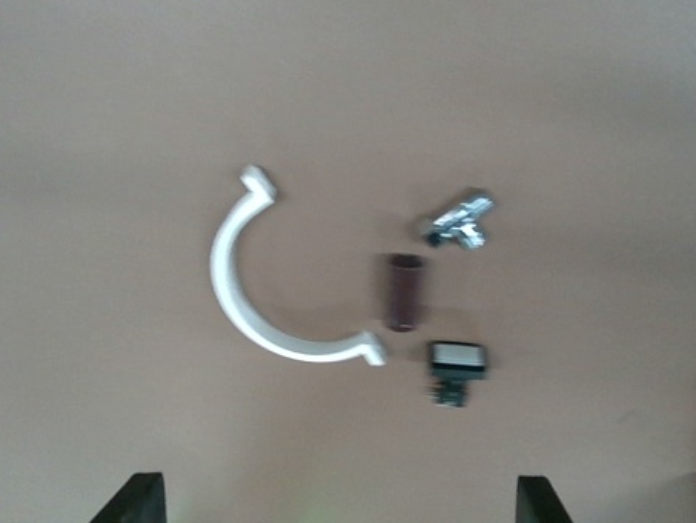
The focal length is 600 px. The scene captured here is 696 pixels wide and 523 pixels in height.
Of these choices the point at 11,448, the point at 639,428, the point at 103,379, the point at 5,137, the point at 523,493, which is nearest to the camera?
the point at 523,493

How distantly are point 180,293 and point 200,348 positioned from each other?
0.192 ft

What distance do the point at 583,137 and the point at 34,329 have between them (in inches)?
20.40

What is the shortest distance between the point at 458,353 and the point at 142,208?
29.9cm

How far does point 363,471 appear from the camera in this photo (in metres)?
0.605

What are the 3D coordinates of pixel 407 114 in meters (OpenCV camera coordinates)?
(0.046, -0.112, 0.460)

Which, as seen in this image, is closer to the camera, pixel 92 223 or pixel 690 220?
pixel 690 220

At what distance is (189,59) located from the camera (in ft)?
1.513

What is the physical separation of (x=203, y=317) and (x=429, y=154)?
252mm

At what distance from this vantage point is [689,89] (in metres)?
0.431

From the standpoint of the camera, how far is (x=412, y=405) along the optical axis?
56.7 cm

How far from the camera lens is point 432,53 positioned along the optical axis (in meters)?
0.441

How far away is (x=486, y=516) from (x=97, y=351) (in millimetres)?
428

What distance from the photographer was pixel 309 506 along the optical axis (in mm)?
631

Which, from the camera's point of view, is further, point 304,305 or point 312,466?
point 312,466

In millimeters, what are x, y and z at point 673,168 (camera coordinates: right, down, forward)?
(255, -73, 455)

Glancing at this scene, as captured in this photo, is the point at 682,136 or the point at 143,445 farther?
the point at 143,445

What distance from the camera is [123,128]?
1.600 ft

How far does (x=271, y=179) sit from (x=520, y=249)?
214 mm

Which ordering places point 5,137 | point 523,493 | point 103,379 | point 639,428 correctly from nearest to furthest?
point 523,493
point 5,137
point 639,428
point 103,379

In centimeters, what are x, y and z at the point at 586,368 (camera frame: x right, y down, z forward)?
(21.9, 9.8, 53.2)

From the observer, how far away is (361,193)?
1.603ft

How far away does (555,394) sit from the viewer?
0.546 m
